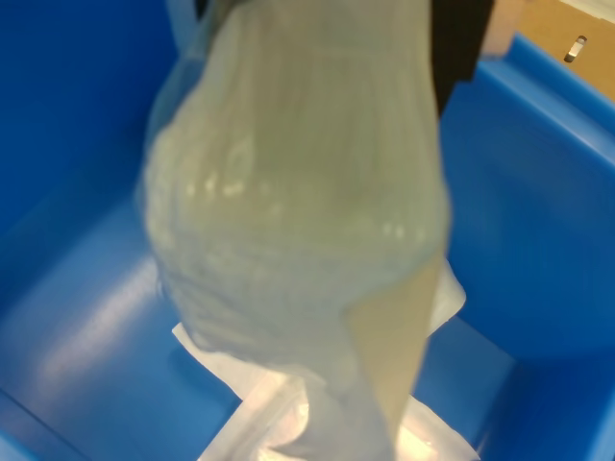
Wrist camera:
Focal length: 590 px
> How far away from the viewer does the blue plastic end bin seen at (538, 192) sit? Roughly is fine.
17 cm.
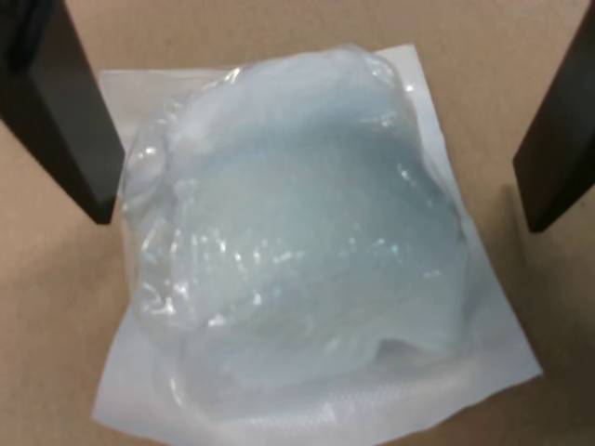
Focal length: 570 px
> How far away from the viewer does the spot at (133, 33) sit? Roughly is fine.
15 cm.
